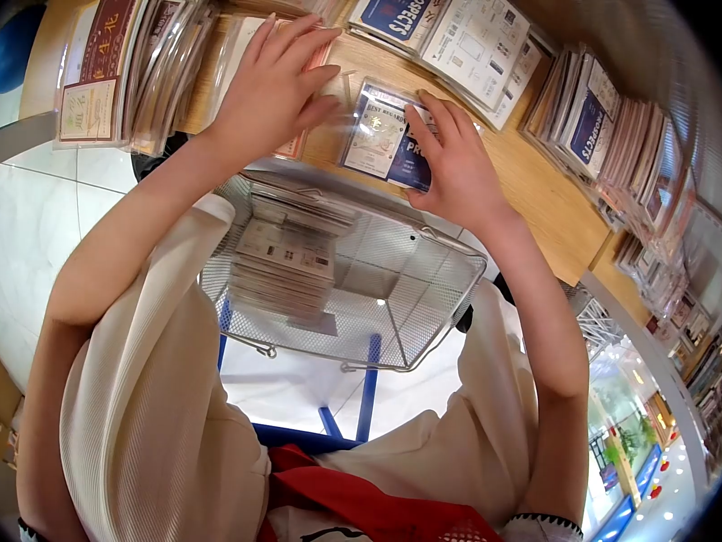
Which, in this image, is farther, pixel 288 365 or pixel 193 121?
pixel 288 365

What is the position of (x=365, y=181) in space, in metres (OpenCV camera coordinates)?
(0.005, -0.105, 0.315)

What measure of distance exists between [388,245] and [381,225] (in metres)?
0.042

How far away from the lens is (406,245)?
500mm

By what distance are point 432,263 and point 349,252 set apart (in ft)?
0.526

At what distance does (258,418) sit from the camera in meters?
0.770

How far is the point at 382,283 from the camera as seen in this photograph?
52.9cm

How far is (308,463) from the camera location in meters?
0.312

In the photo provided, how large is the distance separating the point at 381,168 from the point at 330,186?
0.138 meters

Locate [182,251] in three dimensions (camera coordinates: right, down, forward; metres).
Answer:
(-0.141, -0.015, 0.188)

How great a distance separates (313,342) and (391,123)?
0.473 m

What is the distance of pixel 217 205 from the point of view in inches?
10.23

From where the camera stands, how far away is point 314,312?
0.417 meters

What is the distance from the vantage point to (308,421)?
802mm

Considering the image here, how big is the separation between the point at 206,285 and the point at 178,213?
0.228m

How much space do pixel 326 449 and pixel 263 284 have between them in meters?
0.279

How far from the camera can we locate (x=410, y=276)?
0.529m

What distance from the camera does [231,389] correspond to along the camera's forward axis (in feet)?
2.203

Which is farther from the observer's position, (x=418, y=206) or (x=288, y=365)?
(x=288, y=365)

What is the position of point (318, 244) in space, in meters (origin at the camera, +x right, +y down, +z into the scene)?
(-0.066, -0.041, 0.433)
